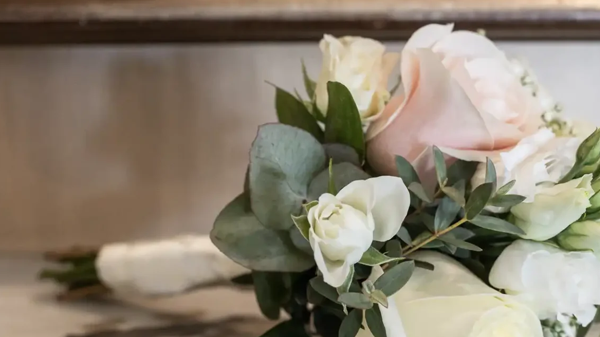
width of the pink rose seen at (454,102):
5.5 cm
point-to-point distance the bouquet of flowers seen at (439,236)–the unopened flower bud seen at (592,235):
5.4 cm
